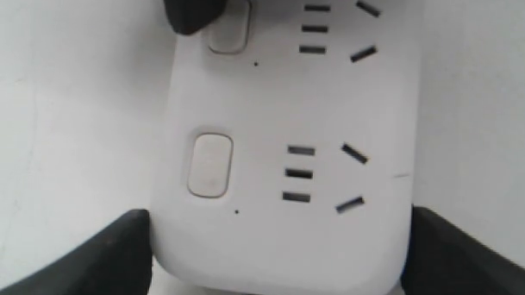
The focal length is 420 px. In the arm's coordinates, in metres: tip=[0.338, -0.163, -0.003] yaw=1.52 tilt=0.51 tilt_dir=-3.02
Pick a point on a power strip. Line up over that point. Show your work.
Power strip: pixel (285, 232)
Where the gripper would land: (280, 256)
Error right in the picture ≈ 0.003 m
Error up in the picture ≈ 0.007 m
Picture right, in the arm's axes = (cos(yaw), sin(yaw)) = (cos(1.52), sin(1.52)) = (0.051, 0.999)
Picture up, in the arm's axes = (-sin(yaw), cos(yaw)) = (-0.999, 0.051)
Move = error right × picture right + error up × picture up = 0.003 × (0.051, 0.999) + 0.007 × (-0.999, 0.051) = (-0.007, 0.003) m
New position = tip + move = (0.338, -0.163) + (-0.007, 0.003) = (0.331, -0.160) m
Length of the move = √((-0.007)² + 0.003²) = 0.008 m
Lined up before moving (within 0.02 m)? 0.008 < 0.02, so yes
